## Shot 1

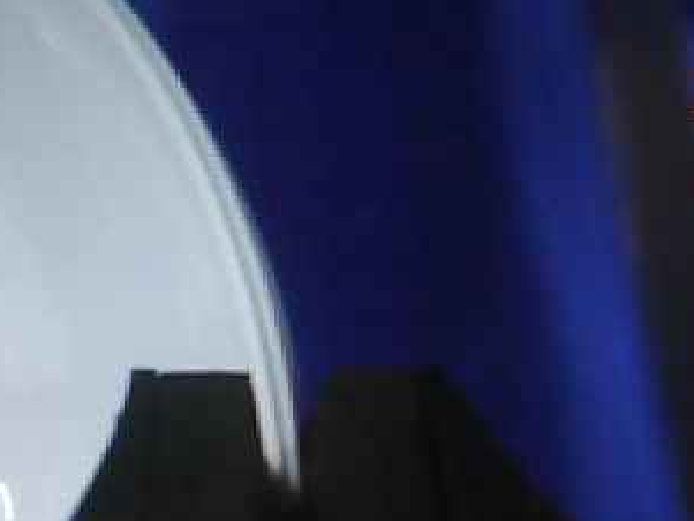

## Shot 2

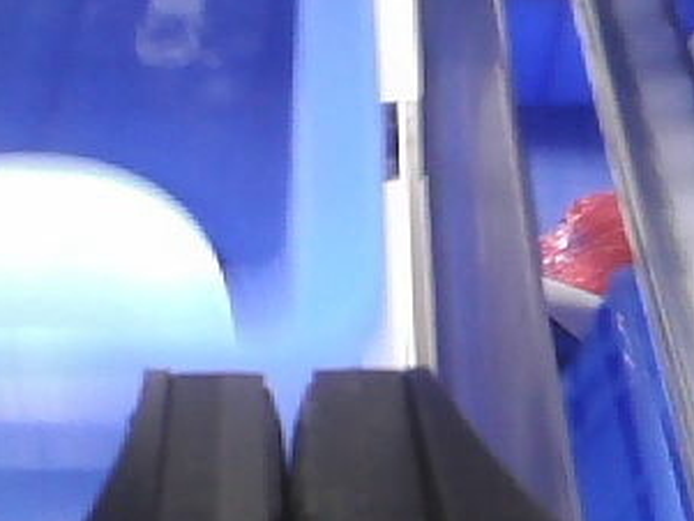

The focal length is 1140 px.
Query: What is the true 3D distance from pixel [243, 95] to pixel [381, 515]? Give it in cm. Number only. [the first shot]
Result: 42.8
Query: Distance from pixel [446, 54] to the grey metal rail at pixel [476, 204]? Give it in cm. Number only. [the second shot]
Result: 9.7
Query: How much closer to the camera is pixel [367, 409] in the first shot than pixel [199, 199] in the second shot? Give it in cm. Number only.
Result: 36.5
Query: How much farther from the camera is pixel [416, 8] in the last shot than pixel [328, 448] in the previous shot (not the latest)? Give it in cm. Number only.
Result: 42.9
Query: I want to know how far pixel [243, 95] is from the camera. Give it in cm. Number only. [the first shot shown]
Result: 50.6
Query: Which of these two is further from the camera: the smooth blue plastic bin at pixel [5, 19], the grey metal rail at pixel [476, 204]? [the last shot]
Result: smooth blue plastic bin
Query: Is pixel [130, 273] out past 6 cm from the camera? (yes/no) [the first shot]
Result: yes
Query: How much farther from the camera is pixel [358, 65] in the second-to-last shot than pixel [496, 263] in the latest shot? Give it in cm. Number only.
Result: 8.8
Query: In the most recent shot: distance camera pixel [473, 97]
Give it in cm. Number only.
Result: 48.1
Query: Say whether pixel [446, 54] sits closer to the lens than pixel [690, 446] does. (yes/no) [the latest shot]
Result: no
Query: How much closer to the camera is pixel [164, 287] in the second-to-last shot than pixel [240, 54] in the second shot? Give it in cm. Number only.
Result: 39.2
